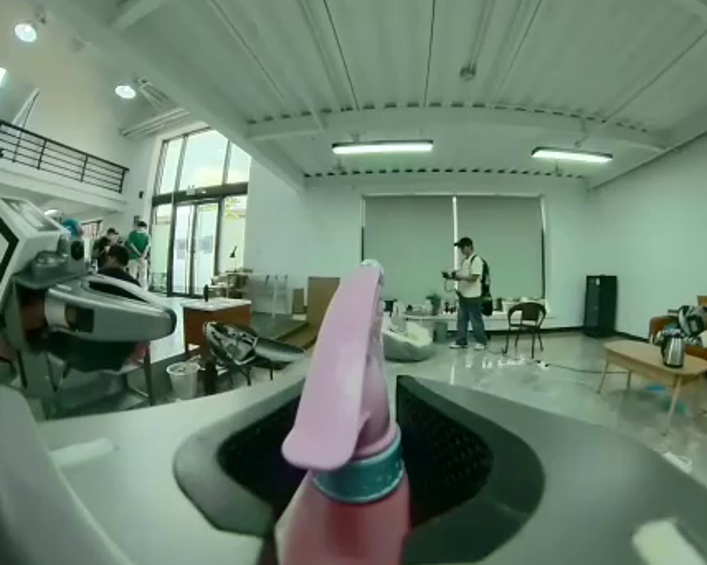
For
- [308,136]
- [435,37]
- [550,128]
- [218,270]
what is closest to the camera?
[435,37]

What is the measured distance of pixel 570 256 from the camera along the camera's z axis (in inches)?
147.22

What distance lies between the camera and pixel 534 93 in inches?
69.38

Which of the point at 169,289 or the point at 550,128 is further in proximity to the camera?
the point at 169,289

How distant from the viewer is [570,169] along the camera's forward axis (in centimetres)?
332.5

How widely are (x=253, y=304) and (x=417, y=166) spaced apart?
3.985 metres

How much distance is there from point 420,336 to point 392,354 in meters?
0.491

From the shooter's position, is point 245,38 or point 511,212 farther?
point 511,212

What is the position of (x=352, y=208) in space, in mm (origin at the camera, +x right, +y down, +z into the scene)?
(-20, -1395, 4607)

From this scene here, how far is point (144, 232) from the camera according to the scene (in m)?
4.898

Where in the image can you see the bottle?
[337, 503]

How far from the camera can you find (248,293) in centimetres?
472.2

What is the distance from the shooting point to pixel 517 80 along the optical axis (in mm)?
1645

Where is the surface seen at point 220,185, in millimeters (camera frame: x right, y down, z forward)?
(-3287, -2312, 5463)

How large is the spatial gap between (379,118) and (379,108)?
0.122 m

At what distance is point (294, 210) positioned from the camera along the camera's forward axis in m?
4.836

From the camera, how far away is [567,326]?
3.781m

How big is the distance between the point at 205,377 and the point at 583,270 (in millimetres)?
5860
